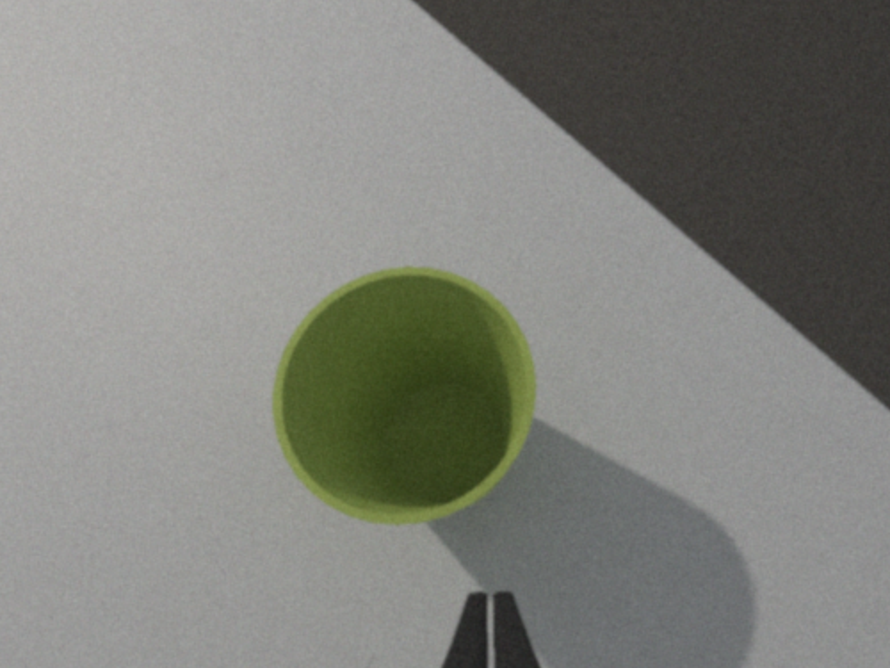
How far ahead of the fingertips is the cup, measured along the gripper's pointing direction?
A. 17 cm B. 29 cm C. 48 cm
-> A. 17 cm
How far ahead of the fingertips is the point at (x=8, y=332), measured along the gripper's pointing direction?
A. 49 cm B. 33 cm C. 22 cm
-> C. 22 cm
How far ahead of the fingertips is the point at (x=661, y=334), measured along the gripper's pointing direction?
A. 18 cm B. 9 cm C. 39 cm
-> A. 18 cm
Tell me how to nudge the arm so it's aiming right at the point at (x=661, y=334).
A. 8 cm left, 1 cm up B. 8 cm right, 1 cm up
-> B. 8 cm right, 1 cm up
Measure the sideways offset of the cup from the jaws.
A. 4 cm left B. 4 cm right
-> A. 4 cm left
